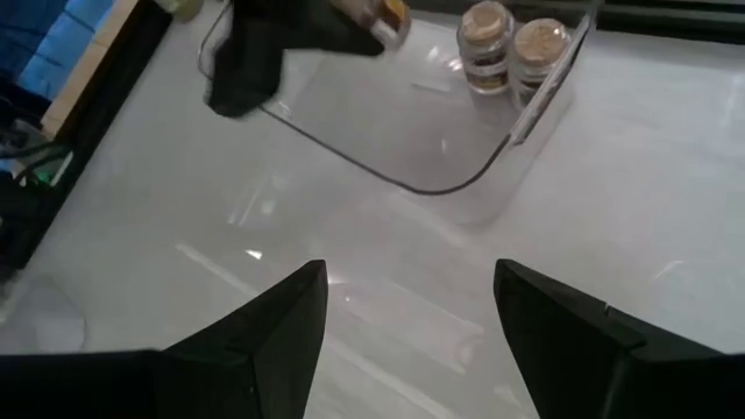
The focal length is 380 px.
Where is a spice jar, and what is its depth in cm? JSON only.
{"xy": [487, 22], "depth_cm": 24.8}
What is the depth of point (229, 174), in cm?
39.3
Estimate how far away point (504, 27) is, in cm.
24.6
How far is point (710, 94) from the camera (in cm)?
24.4
